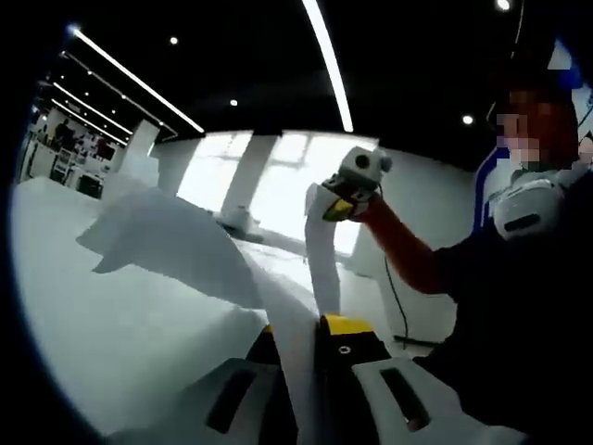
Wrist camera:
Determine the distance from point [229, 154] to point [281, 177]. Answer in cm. 141
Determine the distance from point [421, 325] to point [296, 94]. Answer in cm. 351
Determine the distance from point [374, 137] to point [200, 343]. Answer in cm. 307
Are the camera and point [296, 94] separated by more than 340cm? no
